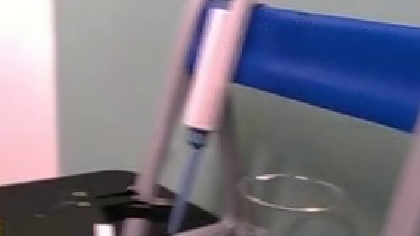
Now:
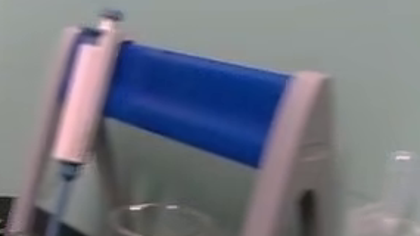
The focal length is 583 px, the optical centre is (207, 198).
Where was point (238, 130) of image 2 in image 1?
[389, 91]
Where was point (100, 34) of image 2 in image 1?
out of view
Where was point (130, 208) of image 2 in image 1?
[257, 178]
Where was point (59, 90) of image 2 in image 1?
[187, 58]
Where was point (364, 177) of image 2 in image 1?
out of view
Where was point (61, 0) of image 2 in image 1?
out of view
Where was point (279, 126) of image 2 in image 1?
out of view
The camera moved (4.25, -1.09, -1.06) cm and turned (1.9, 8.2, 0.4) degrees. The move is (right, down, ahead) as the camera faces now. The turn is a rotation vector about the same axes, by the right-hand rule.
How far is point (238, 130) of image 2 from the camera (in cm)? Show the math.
Same point in image 1: (389, 91)
Lens distortion: small
Corrected for the turn = (389, 91) rotated by (-1.9, -8.2, -0.4) degrees = (299, 113)
Disparity in x = 299 - 238 = 61 px
Pixels from centre = 299 - 207 = 92 px
Depth = (focal length * move right - pixels from centre * move ahead) / disparity = (583 * 4.25 - 92 * (-1.06)) / 61 = (2477.75 - (-97.52)) / 61 = 2575.27 / 61 = 42.2 cm
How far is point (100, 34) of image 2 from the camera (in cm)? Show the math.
Same point in image 1: out of view, so can't triangulate
Depth ≈ 50.1 cm
